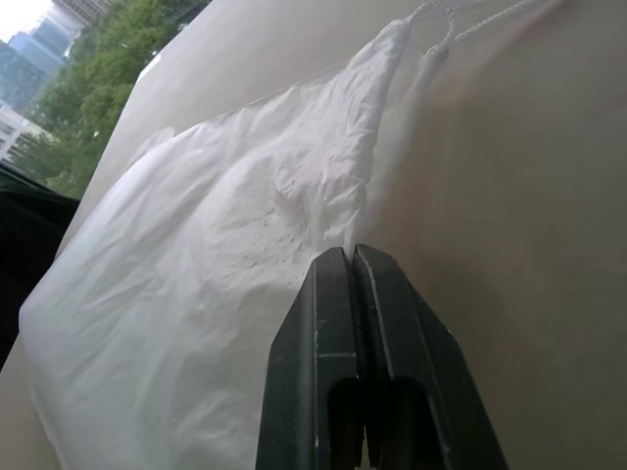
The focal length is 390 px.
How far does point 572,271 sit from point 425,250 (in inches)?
1.43

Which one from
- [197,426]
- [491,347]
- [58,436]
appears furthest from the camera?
[58,436]

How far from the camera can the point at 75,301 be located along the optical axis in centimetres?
24.9

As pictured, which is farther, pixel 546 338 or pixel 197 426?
pixel 197 426

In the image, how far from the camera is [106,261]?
0.814ft

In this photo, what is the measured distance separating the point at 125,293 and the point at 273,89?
0.507ft

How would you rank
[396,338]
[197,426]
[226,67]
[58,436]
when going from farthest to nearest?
[226,67]
[58,436]
[197,426]
[396,338]

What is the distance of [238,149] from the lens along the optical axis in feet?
0.73

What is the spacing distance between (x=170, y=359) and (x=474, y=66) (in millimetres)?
158

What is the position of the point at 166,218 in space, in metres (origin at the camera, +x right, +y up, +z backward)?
(-0.087, 0.009, -0.230)

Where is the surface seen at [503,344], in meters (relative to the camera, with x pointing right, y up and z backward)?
(0.043, -0.025, -0.087)

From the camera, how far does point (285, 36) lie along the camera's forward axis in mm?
286

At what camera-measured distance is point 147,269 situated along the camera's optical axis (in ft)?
0.71

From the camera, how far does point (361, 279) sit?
0.08m

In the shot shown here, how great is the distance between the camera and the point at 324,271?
80mm

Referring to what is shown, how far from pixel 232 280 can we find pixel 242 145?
4.12 inches

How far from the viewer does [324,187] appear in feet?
0.39

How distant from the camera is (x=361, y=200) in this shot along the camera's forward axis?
0.11m

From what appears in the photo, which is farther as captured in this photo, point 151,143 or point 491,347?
point 151,143

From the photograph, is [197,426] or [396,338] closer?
[396,338]

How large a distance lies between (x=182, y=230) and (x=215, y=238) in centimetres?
4.3

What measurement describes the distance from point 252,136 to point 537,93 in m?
0.15

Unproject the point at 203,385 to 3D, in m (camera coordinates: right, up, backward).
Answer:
(-0.037, -0.051, -0.130)
